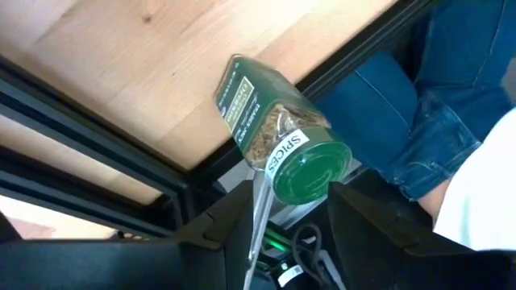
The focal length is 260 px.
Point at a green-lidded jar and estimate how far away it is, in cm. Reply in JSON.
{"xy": [291, 146], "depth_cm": 12.4}
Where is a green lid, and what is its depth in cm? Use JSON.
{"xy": [314, 166], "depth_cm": 12.6}
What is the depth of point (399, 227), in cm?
6.6
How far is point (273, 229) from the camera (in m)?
0.359
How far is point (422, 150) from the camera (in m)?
0.653
